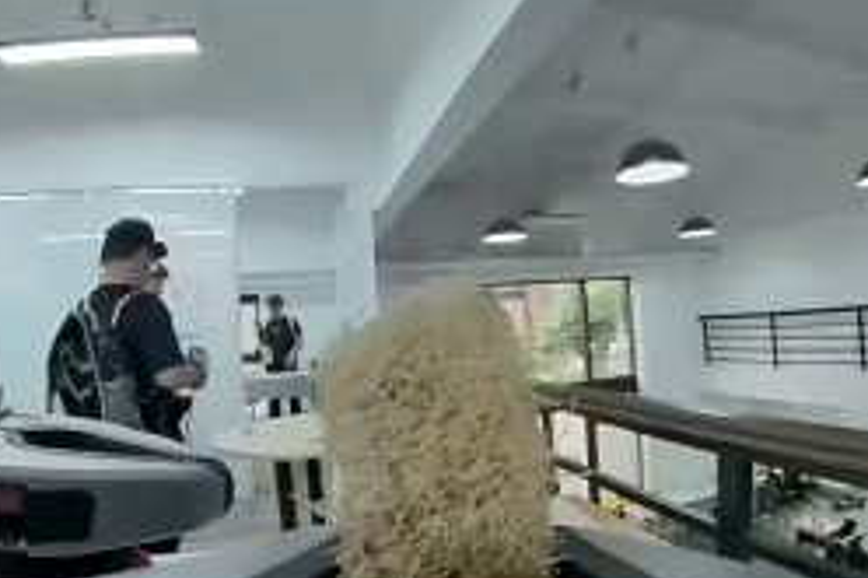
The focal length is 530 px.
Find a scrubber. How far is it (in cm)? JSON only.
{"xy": [439, 516], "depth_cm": 9.0}
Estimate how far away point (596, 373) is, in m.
7.157
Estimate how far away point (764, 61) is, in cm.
438.5
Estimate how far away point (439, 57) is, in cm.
237.1
